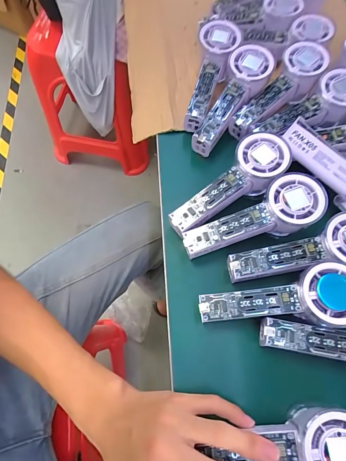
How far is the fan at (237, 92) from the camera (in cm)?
36.0
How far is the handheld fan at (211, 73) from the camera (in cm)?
37.6
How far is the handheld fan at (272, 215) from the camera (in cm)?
30.4
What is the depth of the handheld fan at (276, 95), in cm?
37.1
